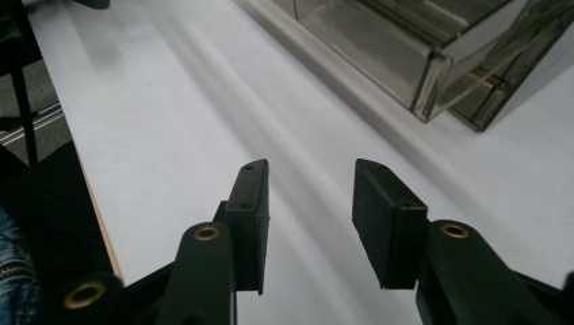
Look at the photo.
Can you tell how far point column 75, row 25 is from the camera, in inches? Approximately 11.1in.
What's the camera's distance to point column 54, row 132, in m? Approximately 1.120m.
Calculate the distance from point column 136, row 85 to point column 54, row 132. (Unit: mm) Approximately 1176mm.
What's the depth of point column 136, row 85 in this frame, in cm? Approximately 23.3cm.
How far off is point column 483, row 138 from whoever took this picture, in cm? Approximately 17.5cm.
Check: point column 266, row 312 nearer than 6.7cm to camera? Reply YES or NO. NO.
